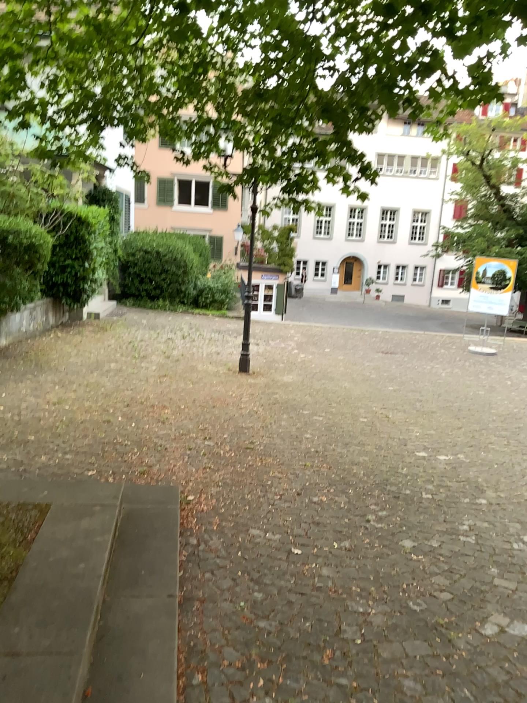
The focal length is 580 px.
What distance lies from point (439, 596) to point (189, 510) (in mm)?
1622

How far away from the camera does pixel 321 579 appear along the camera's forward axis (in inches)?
121

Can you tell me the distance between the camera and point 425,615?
111 inches

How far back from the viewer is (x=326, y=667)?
239 cm

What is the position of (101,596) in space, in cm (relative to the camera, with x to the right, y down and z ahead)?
(-68, 103, 244)

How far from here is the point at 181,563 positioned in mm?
3162

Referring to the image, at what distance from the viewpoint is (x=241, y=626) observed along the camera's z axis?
2.63 meters

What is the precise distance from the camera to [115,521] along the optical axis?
9.98ft

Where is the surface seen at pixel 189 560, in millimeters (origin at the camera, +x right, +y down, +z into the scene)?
(-411, 1151, 3197)

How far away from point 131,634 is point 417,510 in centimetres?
236

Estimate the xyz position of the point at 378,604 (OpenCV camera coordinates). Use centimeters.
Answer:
(56, 125, 288)

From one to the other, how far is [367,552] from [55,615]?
73.4 inches

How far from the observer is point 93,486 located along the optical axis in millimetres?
3400

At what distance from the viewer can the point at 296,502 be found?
4.11 metres

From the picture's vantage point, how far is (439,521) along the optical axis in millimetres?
3928
